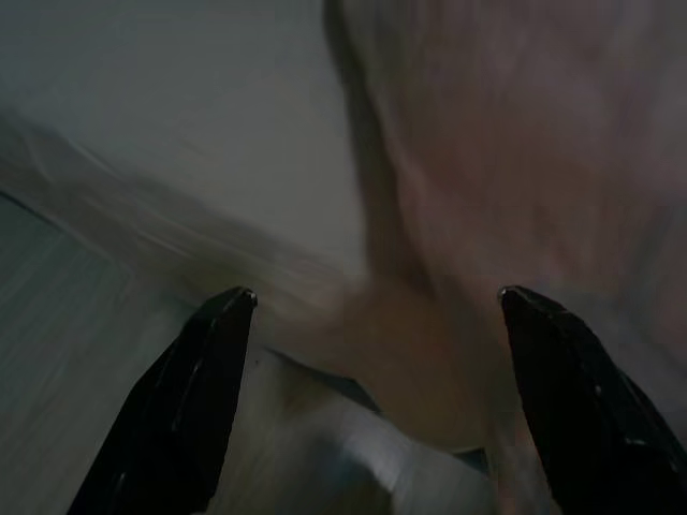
The difference in camera distance, the spot at pixel <175, 77> minus the spot at pixel <366, 266>, is 0.055 m.
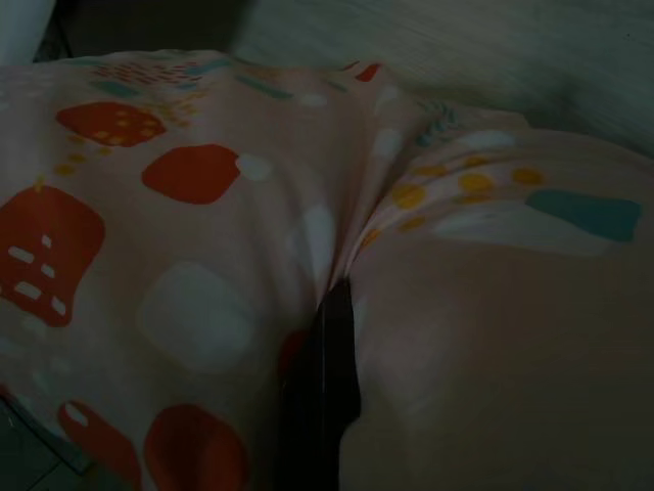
The difference in camera distance, the spot at pixel <165, 137> minus the spot at pixel <215, 303>, is 0.037 m.
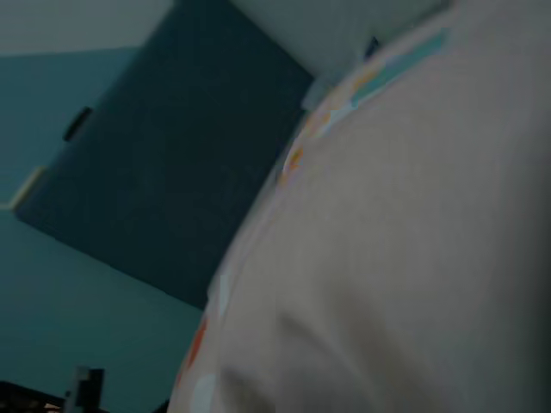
The difference in camera distance, the spot at pixel <135, 127> minus the spot at pixel <509, 385>, is 0.892 m.
